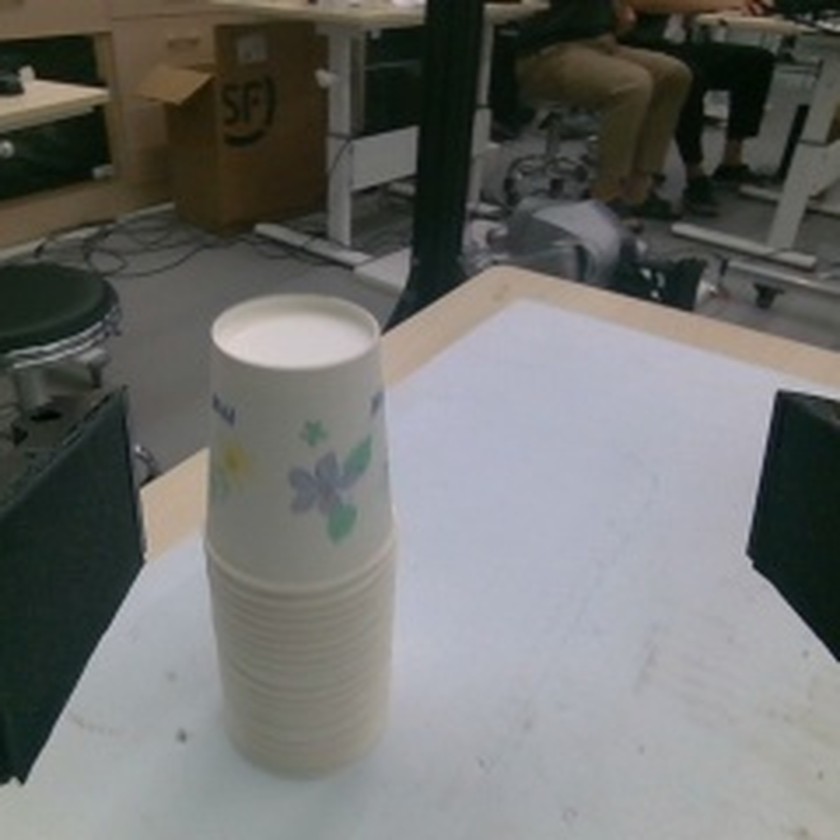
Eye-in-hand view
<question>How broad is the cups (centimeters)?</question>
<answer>6.4</answer>
